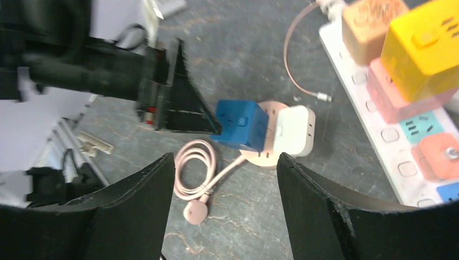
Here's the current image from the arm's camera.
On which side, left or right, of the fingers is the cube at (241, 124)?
right
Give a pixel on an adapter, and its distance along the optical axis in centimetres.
(294, 130), 30.1 centimeters
